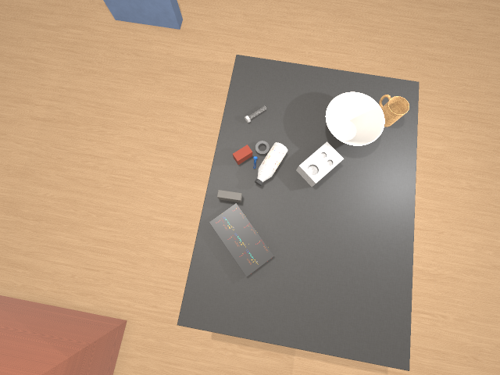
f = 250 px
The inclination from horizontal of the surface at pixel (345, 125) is 0°.
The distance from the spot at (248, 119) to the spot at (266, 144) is 4.8in.
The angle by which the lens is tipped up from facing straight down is 12°.
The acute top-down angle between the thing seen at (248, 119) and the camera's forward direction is 56°.
